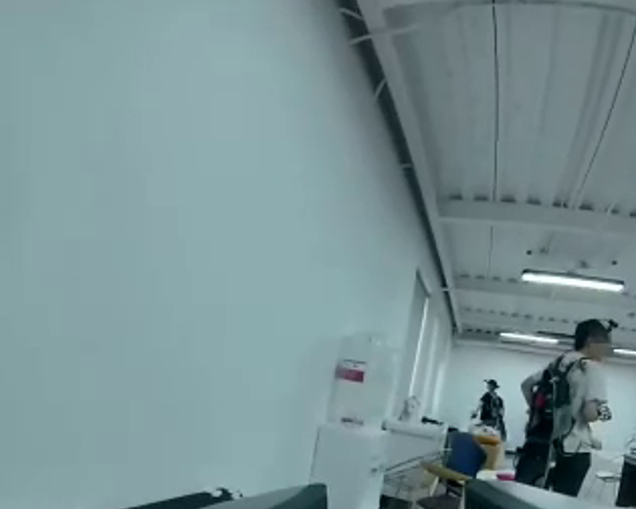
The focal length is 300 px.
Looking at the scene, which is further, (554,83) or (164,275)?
(554,83)

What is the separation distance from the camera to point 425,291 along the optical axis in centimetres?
334.9

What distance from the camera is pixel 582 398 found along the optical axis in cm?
123.2

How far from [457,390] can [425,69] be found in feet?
13.132

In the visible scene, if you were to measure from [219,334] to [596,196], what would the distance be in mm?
2920

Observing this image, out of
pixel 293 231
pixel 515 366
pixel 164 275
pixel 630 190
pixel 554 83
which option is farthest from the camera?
pixel 515 366

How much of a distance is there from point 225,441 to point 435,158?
2.432m

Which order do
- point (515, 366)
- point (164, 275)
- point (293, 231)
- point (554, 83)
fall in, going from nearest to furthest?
point (164, 275)
point (293, 231)
point (554, 83)
point (515, 366)

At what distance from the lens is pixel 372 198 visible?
6.238 feet

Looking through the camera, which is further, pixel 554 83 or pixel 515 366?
pixel 515 366

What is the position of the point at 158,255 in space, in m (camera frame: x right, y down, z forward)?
(-0.374, -0.010, 0.723)

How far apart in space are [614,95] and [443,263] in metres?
2.487

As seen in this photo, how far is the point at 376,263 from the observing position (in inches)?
78.20

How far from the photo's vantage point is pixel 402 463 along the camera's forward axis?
1822 mm

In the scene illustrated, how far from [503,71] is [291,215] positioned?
1.525 m

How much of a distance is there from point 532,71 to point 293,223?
5.364ft

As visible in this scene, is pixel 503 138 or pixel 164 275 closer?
pixel 164 275

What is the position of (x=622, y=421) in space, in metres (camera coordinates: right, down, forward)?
(4.104, 2.076, 2.388)

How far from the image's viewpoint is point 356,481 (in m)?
1.102

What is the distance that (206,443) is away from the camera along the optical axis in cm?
76.5

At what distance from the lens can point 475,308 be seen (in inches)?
156.68

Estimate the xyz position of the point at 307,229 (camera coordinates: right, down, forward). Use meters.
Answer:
(-0.042, -0.103, 1.290)

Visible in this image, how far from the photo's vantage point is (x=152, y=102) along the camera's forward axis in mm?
703
